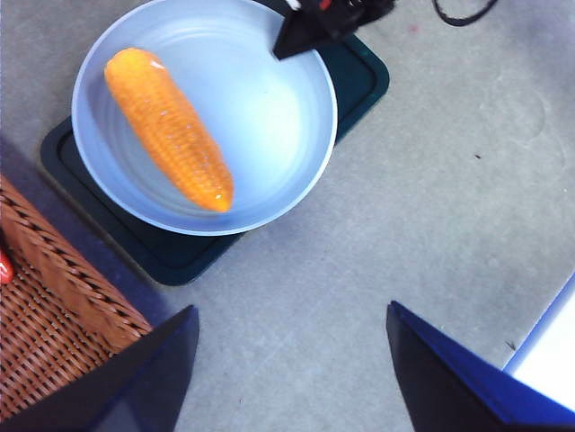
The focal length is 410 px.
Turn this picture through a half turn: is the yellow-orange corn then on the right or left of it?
right
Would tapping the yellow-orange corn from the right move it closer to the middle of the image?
no
